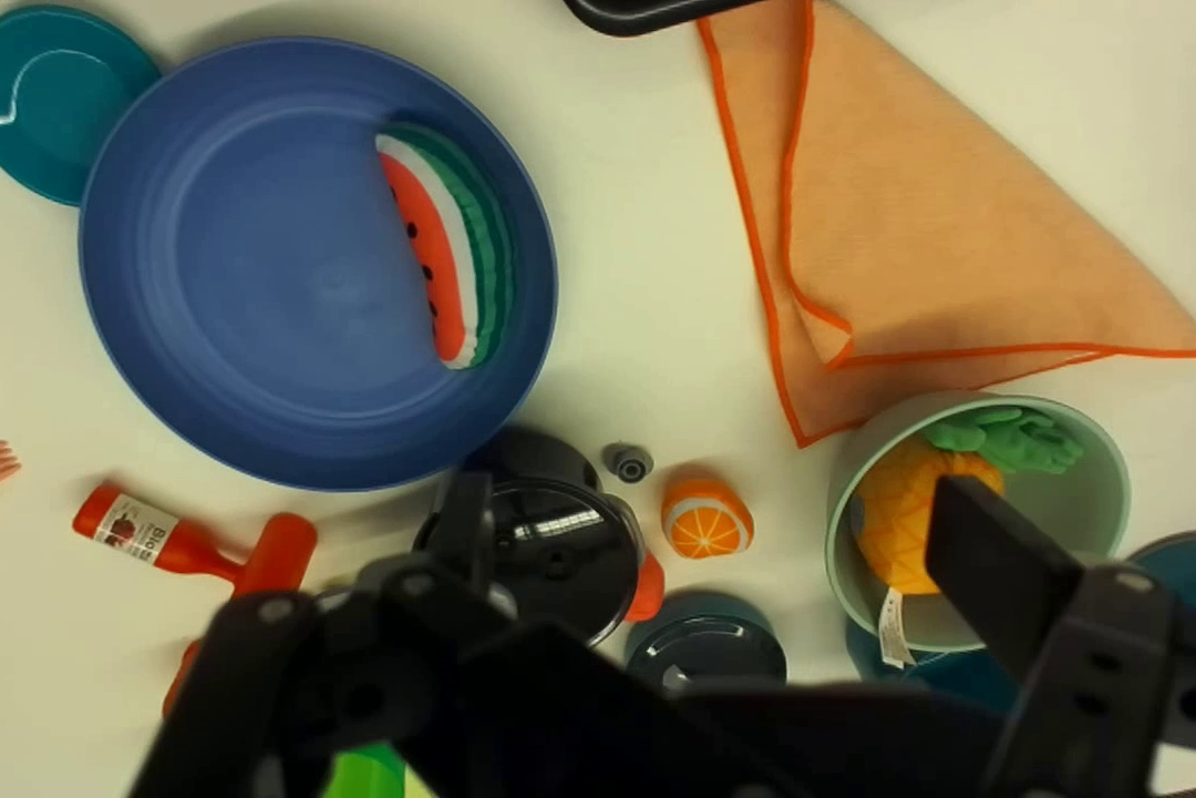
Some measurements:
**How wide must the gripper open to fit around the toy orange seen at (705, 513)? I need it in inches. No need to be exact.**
2 in

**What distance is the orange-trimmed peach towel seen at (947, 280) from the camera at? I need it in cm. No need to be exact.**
48 cm

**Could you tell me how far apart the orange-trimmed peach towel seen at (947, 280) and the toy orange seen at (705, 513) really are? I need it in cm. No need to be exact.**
20 cm

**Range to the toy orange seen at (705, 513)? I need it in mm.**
506 mm

